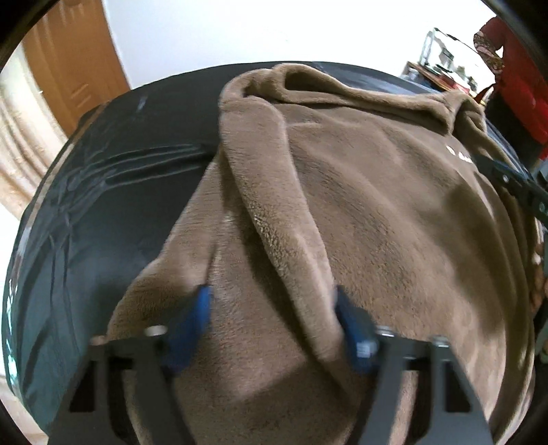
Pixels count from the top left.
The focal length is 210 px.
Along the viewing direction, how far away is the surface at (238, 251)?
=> Around 4.5 inches.
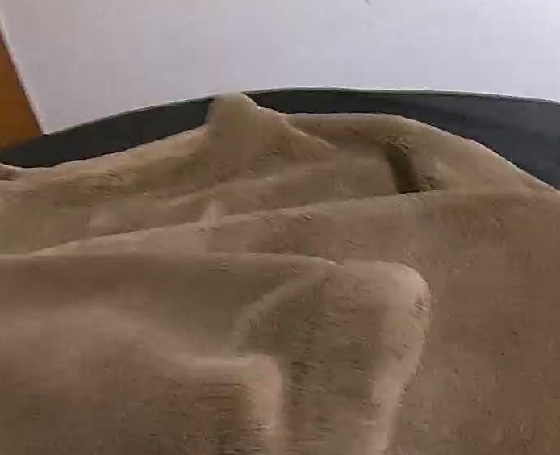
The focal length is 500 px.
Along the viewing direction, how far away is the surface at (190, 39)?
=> Around 57.2 inches.
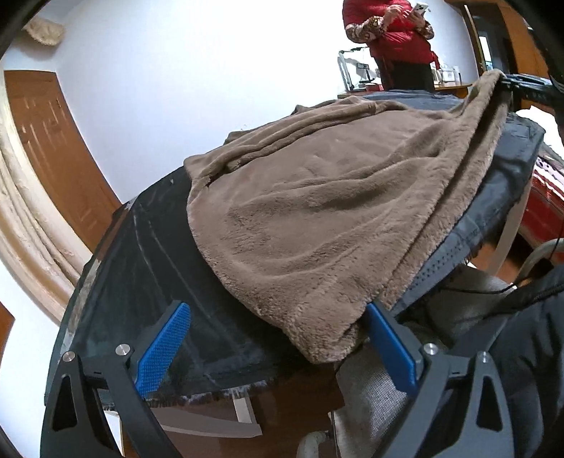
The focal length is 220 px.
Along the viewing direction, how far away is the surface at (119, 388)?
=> Around 1.5 inches.
